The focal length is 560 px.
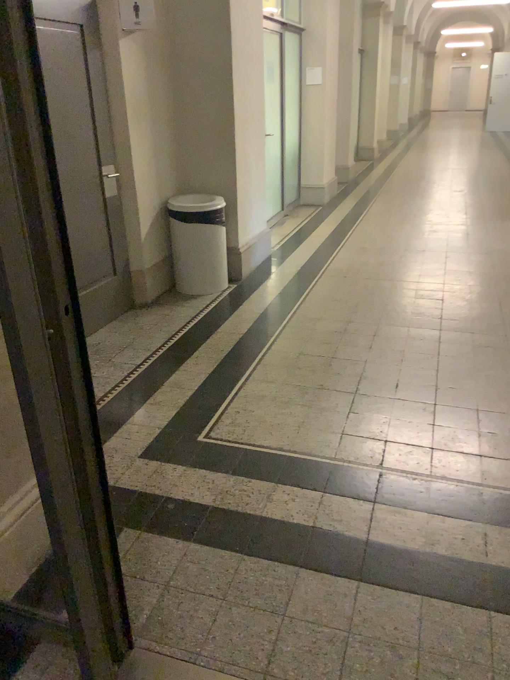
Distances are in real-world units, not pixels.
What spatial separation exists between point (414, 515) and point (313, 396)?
3.19ft

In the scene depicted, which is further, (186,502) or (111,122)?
(111,122)

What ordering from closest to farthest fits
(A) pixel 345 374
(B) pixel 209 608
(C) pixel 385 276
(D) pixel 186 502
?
(B) pixel 209 608
(D) pixel 186 502
(A) pixel 345 374
(C) pixel 385 276

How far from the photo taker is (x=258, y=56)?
4.48 metres

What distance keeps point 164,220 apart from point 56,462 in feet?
11.4

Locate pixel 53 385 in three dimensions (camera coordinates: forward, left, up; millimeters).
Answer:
(1131, 403, -106)

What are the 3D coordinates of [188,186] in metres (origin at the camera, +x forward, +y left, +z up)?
(4.73, 0.55, 1.23)

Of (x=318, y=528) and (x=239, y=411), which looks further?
(x=239, y=411)

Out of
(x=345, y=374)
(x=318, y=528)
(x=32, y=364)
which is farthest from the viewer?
(x=345, y=374)

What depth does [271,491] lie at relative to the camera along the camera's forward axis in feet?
7.46

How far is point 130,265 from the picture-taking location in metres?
4.13

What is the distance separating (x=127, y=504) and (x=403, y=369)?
175 cm

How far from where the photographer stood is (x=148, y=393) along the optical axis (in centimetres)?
305

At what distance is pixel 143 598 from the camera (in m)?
1.81

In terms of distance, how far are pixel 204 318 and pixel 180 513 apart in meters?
2.04

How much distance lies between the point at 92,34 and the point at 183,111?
1.12 metres

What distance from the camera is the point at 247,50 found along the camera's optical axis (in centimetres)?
434

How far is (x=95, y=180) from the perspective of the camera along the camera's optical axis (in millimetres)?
3771

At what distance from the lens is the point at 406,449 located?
2.52 metres

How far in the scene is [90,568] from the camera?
1.34m

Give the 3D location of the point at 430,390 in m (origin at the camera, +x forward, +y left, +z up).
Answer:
(3.00, -0.94, -0.31)

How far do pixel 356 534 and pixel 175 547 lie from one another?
0.65 m

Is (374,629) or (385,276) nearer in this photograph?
(374,629)
